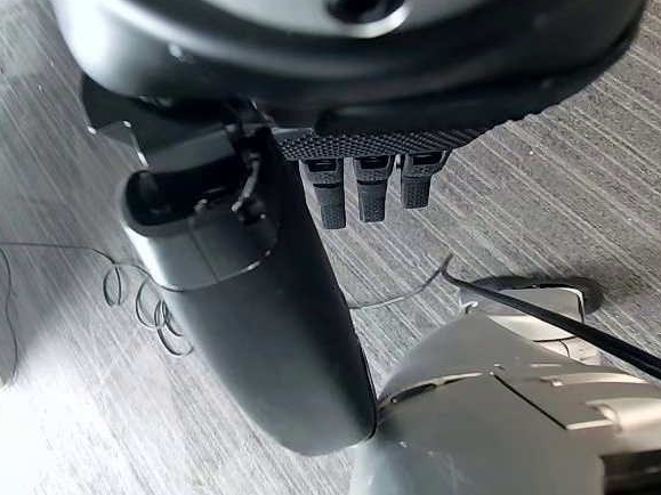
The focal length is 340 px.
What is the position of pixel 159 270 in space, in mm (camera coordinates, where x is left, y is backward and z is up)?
(32, -65, -4)

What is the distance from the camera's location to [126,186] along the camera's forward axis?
0.061 meters

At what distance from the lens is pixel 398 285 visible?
650 mm

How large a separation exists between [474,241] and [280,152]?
59.0 cm

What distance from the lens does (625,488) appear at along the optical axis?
0.103m

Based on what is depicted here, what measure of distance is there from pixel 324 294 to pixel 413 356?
0.142m

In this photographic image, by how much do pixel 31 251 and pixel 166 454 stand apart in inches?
31.97

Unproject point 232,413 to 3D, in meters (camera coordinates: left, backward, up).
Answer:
(0.223, -0.776, -0.377)

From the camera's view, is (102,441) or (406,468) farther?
(102,441)

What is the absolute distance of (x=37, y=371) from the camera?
115.2 cm

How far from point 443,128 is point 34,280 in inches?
57.61

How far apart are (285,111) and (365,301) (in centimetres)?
63.4

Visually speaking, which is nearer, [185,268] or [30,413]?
[185,268]

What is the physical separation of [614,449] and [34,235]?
146.1cm

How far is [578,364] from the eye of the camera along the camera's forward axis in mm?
166

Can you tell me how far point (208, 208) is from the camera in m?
0.062

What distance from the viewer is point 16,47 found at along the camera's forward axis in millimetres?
1132

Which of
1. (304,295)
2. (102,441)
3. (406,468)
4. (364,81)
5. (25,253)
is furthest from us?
(25,253)

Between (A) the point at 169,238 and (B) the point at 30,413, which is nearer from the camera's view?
(A) the point at 169,238

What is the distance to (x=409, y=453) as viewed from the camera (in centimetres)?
12.8

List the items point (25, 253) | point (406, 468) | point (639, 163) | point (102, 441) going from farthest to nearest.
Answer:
point (25, 253) → point (102, 441) → point (639, 163) → point (406, 468)

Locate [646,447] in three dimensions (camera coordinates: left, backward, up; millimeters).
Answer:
(-106, -114, -67)

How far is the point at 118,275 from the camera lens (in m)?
0.935
